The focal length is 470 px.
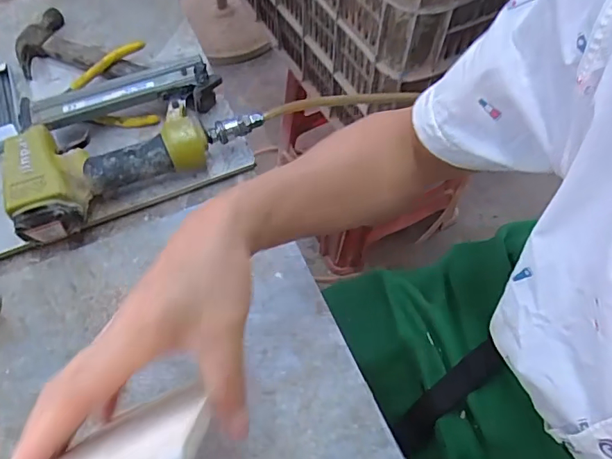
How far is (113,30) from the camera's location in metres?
0.612

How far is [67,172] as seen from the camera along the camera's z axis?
0.438 m

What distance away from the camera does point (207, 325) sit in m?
0.228

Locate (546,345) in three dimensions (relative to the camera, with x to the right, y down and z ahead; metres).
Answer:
(0.142, 0.069, 0.292)

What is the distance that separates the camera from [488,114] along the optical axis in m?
0.302

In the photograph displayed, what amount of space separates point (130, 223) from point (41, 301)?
114mm

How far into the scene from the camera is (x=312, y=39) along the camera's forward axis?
2.449ft

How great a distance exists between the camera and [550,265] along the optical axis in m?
0.283

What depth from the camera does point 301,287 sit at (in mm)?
437

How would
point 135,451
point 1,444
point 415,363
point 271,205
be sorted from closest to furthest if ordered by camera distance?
point 135,451
point 271,205
point 1,444
point 415,363

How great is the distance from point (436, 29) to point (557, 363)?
38.6 cm

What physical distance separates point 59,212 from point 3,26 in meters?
0.369

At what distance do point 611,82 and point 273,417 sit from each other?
316mm

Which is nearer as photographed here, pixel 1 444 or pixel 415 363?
pixel 1 444

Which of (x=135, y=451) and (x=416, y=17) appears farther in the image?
(x=416, y=17)

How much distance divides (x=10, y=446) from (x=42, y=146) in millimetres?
269

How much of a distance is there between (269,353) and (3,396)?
233mm

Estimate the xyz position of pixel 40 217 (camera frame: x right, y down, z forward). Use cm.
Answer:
(-24.5, -1.1, 41.2)

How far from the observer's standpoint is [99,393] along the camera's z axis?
0.667 feet

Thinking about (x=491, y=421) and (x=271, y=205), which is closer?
(x=271, y=205)

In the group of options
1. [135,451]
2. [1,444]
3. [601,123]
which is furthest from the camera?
[1,444]

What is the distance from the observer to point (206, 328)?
0.227 meters

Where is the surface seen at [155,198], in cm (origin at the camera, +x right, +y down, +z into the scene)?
(-15.9, -3.2, 47.9)
